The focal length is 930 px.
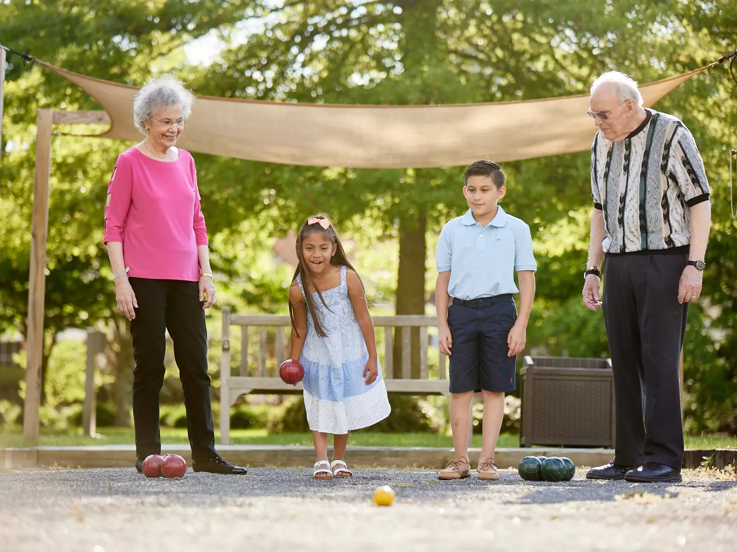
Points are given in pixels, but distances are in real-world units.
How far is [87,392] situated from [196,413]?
6.64 m

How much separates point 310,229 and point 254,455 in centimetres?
214

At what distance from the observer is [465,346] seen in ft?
13.5

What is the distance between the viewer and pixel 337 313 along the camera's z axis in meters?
4.39

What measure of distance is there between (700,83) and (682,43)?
57 cm

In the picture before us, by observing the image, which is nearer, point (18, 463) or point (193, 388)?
point (193, 388)

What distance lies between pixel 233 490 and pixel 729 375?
11.2 meters

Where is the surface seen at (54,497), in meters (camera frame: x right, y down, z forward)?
(-1.07, 0.76, 3.17)

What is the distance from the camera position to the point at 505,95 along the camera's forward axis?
10.7 metres

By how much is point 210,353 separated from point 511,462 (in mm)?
14278

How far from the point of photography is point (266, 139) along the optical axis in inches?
247

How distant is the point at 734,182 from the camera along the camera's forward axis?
32.4 ft

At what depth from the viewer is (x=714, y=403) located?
12.8 meters

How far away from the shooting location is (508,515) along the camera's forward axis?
108 inches

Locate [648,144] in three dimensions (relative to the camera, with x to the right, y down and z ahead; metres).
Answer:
(1.20, -0.57, 4.00)

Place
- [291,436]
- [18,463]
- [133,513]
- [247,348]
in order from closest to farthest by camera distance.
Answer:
1. [133,513]
2. [18,463]
3. [247,348]
4. [291,436]

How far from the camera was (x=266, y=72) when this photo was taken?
1113cm

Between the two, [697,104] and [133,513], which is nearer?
[133,513]

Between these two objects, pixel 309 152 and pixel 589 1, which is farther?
pixel 589 1

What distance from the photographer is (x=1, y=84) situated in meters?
5.35

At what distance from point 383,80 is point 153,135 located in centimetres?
606

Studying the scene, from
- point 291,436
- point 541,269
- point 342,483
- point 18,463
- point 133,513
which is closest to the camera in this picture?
point 133,513

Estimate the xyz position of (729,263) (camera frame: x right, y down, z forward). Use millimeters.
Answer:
(4982, -167, 12899)
